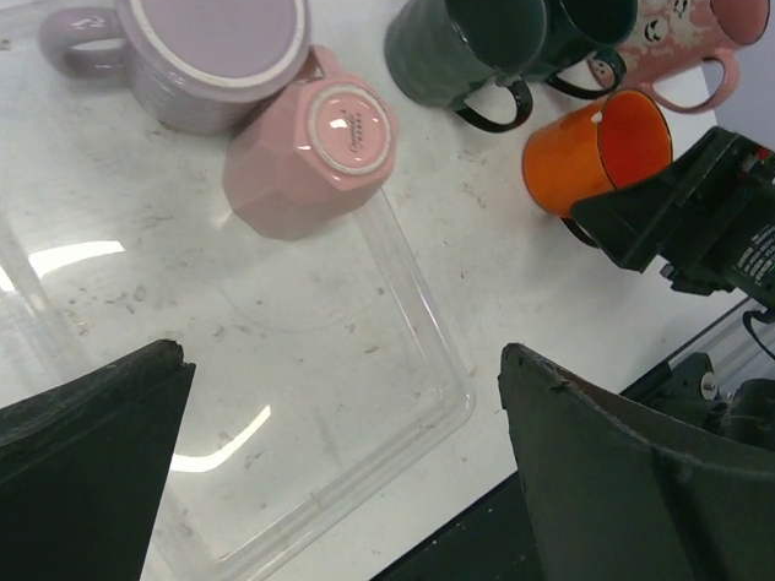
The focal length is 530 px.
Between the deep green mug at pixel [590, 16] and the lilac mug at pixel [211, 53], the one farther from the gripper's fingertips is the deep green mug.
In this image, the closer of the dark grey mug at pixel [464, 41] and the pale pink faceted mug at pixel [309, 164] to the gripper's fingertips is the pale pink faceted mug.
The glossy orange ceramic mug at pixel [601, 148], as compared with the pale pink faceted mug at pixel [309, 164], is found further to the right in the image.
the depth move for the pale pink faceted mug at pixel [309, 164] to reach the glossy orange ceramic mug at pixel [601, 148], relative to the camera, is farther
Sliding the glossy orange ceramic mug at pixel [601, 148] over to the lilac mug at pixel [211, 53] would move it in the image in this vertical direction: up.
